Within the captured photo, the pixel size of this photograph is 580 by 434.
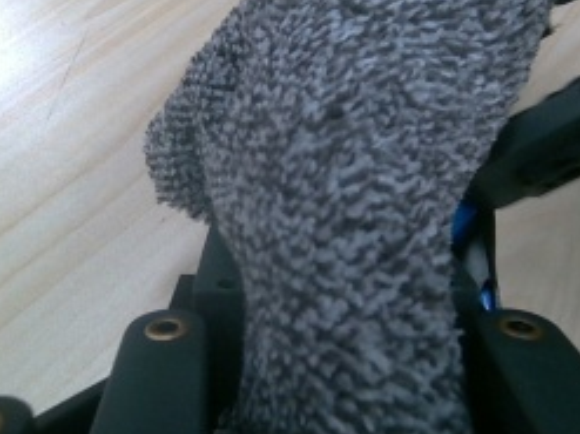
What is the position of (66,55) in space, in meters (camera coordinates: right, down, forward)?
(-0.084, -0.061, 0.186)

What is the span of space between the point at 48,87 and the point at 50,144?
0.085ft

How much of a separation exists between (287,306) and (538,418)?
2.9 centimetres

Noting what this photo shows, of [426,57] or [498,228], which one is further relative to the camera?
[498,228]

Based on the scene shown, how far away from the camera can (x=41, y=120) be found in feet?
0.56

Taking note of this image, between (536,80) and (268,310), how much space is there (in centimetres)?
19.0

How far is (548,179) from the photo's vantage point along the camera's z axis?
0.11 metres

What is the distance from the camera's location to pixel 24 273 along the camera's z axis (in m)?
0.14

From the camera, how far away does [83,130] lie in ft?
0.56

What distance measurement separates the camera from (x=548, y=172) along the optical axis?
0.371 ft

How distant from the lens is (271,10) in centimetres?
7.7

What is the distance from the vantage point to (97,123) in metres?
0.17

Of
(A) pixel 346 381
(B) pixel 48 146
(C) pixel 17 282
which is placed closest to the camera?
(A) pixel 346 381

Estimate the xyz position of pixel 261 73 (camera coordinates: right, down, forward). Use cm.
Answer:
(-0.4, -2.0, 7.2)

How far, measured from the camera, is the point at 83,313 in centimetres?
13.8

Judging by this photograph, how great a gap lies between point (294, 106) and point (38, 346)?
0.349 feet

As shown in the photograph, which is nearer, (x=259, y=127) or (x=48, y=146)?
(x=259, y=127)
